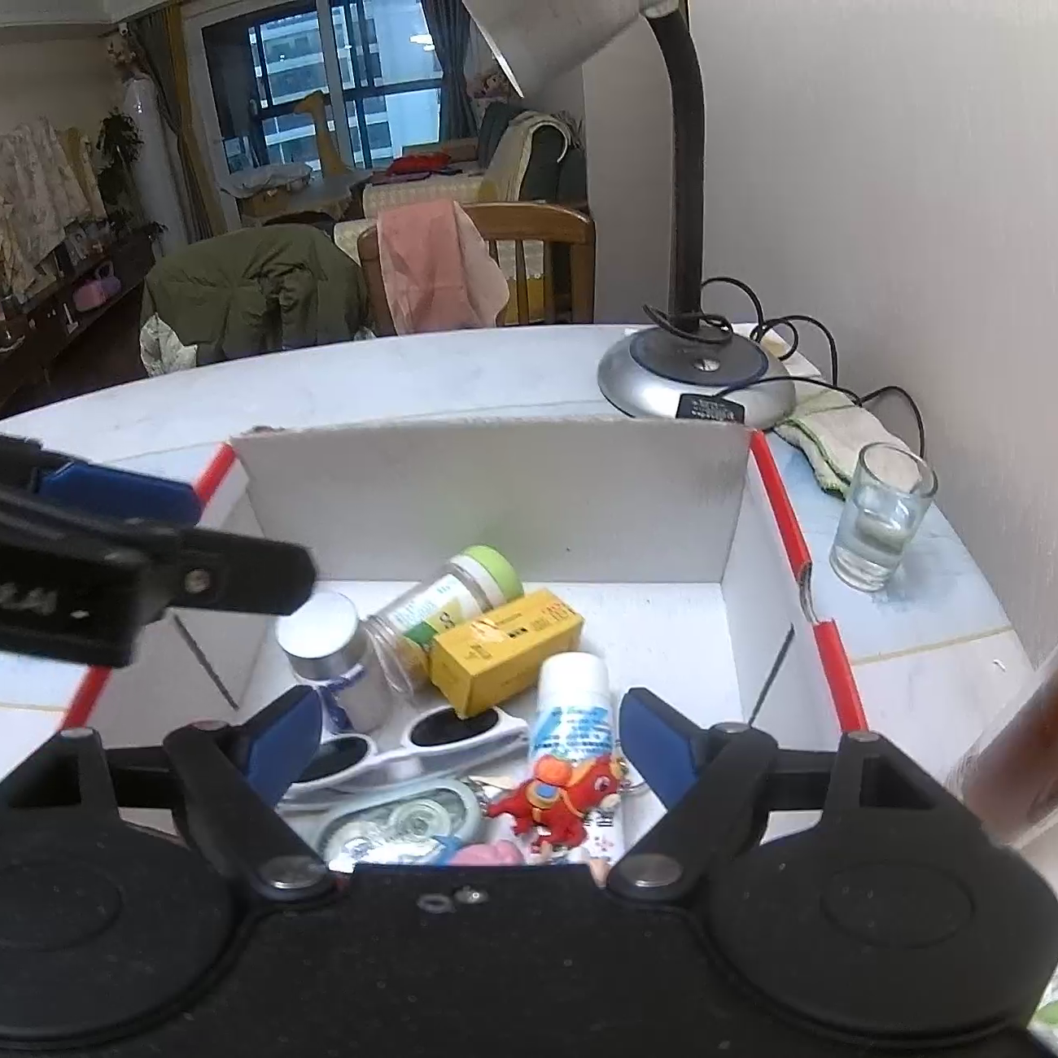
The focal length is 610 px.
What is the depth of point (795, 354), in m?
0.541
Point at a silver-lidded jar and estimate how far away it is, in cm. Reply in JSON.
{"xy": [333, 652], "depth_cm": 25.1}
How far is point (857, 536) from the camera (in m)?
0.315
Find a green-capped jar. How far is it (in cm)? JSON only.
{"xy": [444, 605], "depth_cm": 29.7}
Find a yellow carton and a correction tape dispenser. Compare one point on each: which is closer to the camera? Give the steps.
Yellow carton: at (507, 652), depth ~ 27.7 cm
Correction tape dispenser: at (405, 823), depth ~ 24.5 cm
Depths: 24.5 < 27.7
Closer to the camera: correction tape dispenser
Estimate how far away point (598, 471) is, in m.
0.303
